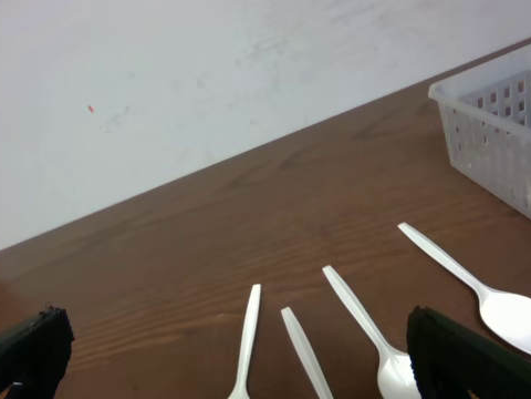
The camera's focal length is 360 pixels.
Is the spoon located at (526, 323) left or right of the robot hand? right
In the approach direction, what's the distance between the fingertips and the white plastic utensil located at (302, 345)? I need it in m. roughly 0.127 m
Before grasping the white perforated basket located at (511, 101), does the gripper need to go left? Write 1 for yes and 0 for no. 0
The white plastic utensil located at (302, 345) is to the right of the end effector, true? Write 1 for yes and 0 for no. 1
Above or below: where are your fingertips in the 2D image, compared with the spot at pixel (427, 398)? above
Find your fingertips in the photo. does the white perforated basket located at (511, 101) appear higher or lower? higher
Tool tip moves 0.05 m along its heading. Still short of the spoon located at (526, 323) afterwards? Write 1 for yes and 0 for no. 1
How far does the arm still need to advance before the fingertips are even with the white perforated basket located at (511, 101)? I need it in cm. roughly 28.9 cm
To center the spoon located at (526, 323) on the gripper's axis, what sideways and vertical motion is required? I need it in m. 0.180 m to the right, 0.092 m down
